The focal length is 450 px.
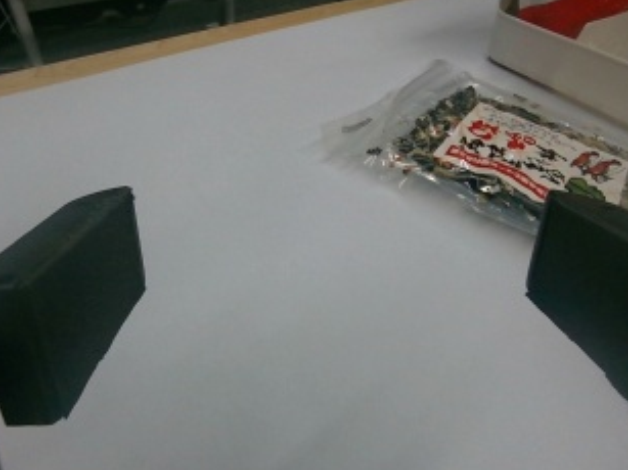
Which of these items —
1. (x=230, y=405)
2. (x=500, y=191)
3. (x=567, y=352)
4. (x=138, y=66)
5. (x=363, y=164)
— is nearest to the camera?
(x=230, y=405)

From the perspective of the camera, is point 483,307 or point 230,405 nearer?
point 230,405

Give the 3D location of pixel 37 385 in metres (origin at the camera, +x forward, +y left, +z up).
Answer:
(0.062, 0.039, -0.021)

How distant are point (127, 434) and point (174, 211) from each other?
0.432ft

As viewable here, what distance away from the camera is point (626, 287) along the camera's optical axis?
0.073 meters

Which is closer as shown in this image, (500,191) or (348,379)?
(348,379)

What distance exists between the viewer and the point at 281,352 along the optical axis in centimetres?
21.1

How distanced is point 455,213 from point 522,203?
4.1 cm

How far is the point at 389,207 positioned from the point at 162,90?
0.213 meters

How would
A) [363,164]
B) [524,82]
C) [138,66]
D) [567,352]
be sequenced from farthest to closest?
1. [524,82]
2. [138,66]
3. [363,164]
4. [567,352]

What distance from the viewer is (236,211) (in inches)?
10.79

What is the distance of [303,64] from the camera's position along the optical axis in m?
0.419

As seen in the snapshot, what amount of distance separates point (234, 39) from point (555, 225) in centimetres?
42.5

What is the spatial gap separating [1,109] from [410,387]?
343 mm

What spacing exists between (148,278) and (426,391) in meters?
0.150

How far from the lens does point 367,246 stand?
0.265 meters

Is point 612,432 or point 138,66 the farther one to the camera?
point 138,66

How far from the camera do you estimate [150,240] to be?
25.2cm

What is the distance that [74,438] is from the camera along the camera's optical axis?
0.574 ft

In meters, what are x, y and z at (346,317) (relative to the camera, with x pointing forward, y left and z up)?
(0.229, -0.017, -0.042)

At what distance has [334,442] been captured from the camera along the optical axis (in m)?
0.185

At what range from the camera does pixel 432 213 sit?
29.1 centimetres

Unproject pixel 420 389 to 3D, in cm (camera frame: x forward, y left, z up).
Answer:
(20.6, -4.9, -7.1)
